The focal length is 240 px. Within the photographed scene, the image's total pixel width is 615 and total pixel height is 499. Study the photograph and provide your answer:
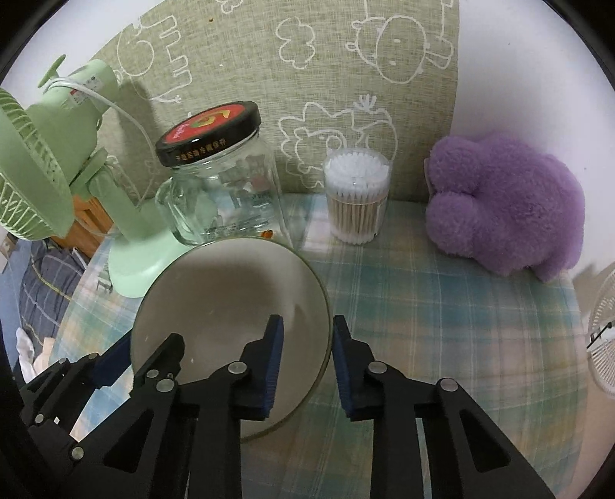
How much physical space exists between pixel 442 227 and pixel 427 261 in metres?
0.04

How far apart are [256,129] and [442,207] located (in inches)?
6.34

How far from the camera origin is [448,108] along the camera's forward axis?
0.516 ft

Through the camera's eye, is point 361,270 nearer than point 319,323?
No

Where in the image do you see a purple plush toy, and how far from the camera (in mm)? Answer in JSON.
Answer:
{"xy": [504, 207], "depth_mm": 145}

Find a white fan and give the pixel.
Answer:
[602, 341]

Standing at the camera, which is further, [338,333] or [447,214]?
[447,214]

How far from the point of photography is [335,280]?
0.20 meters

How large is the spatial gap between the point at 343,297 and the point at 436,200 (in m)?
0.12

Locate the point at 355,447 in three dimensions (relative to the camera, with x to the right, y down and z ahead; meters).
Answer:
(0.034, 0.127, 0.123)

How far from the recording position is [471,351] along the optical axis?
0.480 feet

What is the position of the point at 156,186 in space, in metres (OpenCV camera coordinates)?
(-0.240, -0.122, 0.311)

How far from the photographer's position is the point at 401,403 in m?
0.06

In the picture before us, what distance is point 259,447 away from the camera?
12.9 cm

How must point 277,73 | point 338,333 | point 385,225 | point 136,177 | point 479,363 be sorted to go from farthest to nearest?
point 136,177, point 385,225, point 277,73, point 479,363, point 338,333

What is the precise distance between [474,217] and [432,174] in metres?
0.05

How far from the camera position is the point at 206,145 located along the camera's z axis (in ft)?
0.35

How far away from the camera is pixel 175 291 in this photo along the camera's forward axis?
0.15m

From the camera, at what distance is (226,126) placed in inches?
4.19
